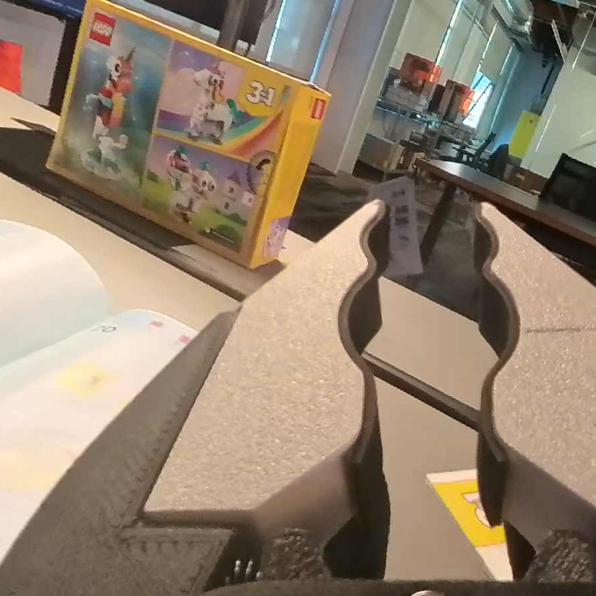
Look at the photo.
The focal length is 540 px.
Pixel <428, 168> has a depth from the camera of 7.3 feet.
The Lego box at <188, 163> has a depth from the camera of 1.4 feet.
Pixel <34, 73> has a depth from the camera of 9.7 feet.
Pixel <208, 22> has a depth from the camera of 6.6 feet.
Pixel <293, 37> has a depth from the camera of 15.8 feet.
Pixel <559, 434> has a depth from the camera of 0.2 feet.
